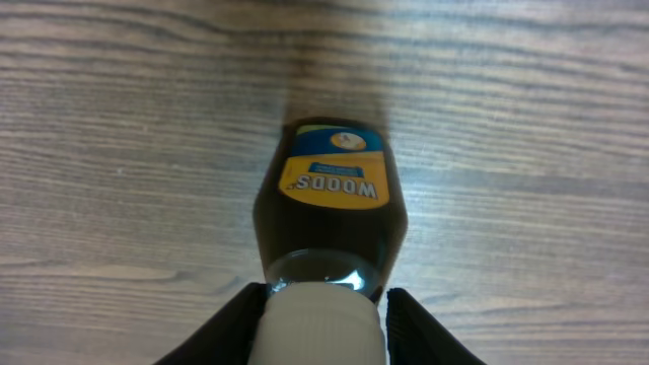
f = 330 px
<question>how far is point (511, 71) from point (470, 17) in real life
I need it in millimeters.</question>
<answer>29</answer>
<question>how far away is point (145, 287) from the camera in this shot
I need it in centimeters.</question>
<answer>23.0</answer>
